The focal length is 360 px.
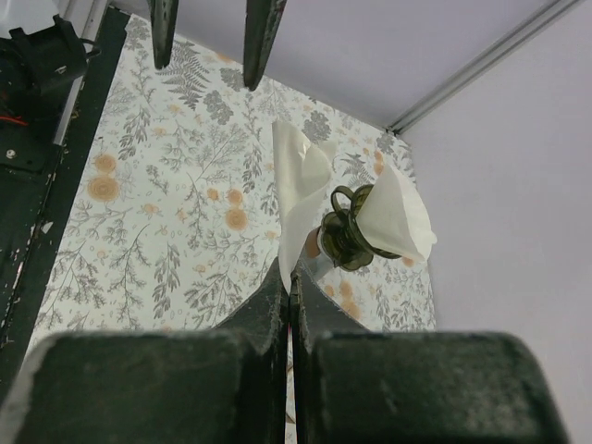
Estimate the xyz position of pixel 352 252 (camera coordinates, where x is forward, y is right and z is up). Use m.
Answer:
(0.506, 0.081, -0.040)

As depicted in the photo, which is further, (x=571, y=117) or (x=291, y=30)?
(x=291, y=30)

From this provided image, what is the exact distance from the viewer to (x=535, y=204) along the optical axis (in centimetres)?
65.8

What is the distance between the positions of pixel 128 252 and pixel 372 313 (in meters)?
0.442

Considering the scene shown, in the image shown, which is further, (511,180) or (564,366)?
(511,180)

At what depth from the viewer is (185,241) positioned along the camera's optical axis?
0.543 meters

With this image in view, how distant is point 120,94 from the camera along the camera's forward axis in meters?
0.573

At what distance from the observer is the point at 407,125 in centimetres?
97.4

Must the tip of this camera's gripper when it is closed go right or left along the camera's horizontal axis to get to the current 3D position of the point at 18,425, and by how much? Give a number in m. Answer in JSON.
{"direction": "left", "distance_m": 0.020}

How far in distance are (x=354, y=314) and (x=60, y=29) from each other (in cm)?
59.2

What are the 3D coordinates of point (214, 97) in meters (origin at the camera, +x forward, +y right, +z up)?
(0.672, -0.149, 0.234)

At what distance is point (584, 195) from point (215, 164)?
0.619 m

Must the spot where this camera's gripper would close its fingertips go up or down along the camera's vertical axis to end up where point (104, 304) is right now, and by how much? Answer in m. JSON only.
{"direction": "down", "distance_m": 0.086}

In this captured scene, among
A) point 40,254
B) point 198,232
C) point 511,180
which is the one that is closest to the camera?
point 40,254

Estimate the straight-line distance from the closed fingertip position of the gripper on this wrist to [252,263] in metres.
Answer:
0.447

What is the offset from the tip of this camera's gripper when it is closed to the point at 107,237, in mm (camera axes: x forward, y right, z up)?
(337, -250, -1)

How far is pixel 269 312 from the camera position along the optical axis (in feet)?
0.297

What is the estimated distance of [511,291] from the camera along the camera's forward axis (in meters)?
0.662

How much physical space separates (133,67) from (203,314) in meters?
0.427

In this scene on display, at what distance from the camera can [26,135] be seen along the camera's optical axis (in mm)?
468

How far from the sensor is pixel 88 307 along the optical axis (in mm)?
446

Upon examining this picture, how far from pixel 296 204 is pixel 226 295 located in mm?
431

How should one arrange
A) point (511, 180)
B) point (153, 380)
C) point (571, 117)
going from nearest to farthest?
1. point (153, 380)
2. point (571, 117)
3. point (511, 180)

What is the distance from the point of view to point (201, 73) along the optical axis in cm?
67.7

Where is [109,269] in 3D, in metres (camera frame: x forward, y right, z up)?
(0.474, -0.243, -0.061)

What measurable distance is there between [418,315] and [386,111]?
20.91 inches

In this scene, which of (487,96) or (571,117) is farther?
(487,96)
